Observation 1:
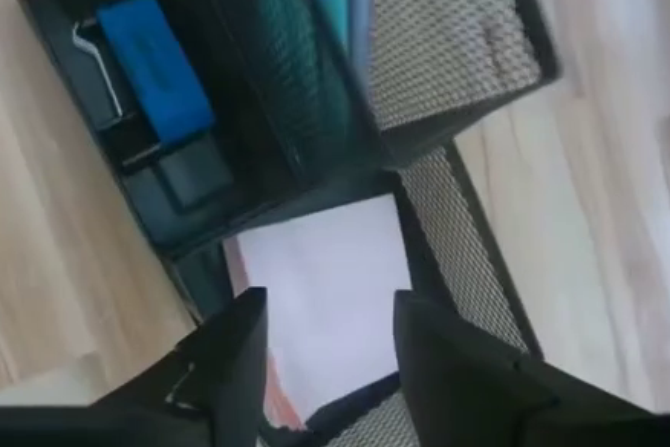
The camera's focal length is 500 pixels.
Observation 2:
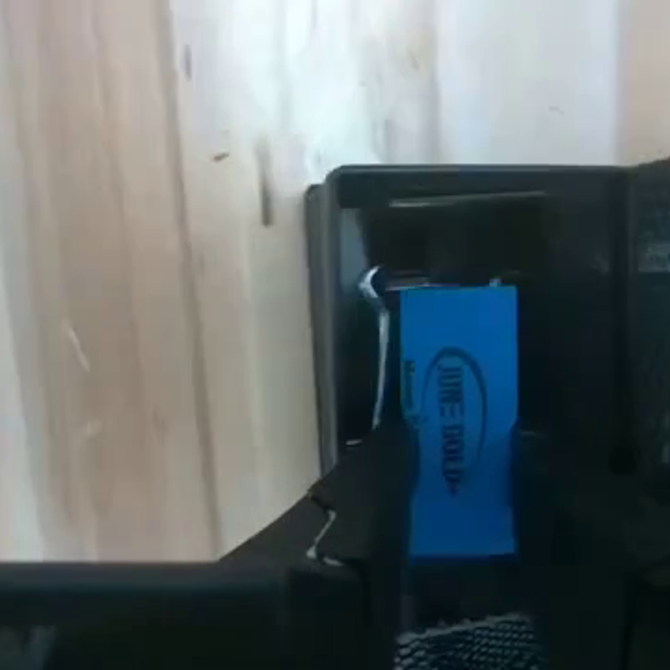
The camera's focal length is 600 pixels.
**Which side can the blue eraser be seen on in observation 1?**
Left

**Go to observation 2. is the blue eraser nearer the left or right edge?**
Right

